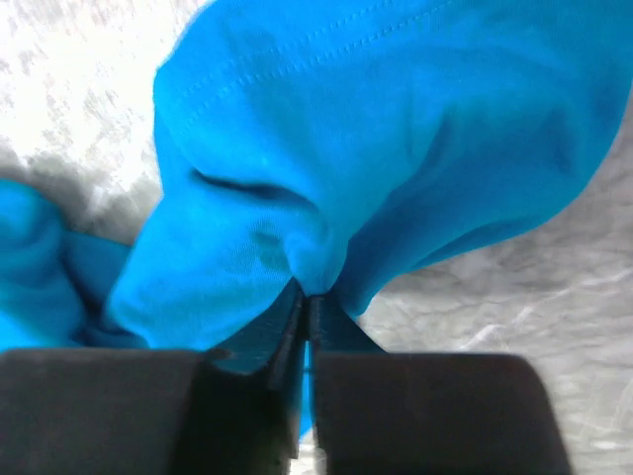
**Question:** What depth does the camera see pixel column 509, row 229 at, in millimeters?
**Answer:** Pixel column 509, row 229 sits about 125 mm away.

**Question:** What depth does the camera see pixel column 503, row 212 at, in millimeters?
**Answer:** Pixel column 503, row 212 sits about 120 mm away.

**Question:** What depth does the camera see pixel column 590, row 25 at, in millimeters?
**Answer:** Pixel column 590, row 25 sits about 99 mm away.

**Question:** What depth does the camera see pixel column 171, row 176 at, in millimeters?
**Answer:** Pixel column 171, row 176 sits about 136 mm away.

**Question:** What depth does the camera see pixel column 263, row 47 at, in millimeters?
**Answer:** Pixel column 263, row 47 sits about 111 mm away.

**Question:** What depth does the camera see pixel column 399, row 339 at, in millimeters?
**Answer:** Pixel column 399, row 339 sits about 160 mm away.

**Question:** I want to know how far pixel column 416, row 252 is from the camera. Give it in millimeters.
**Answer:** Maybe 127 mm.

